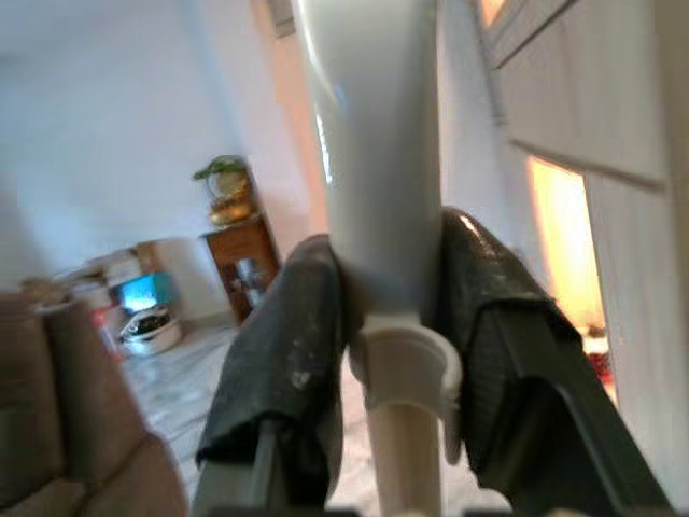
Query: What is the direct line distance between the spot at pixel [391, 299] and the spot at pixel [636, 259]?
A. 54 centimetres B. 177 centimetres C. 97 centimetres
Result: C
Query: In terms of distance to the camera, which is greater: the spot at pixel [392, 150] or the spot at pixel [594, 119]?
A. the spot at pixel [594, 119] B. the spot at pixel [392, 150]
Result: A
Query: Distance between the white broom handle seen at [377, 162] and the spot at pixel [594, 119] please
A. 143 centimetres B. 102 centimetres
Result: B
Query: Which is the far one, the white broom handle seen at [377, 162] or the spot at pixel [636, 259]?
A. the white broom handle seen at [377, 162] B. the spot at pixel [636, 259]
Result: B
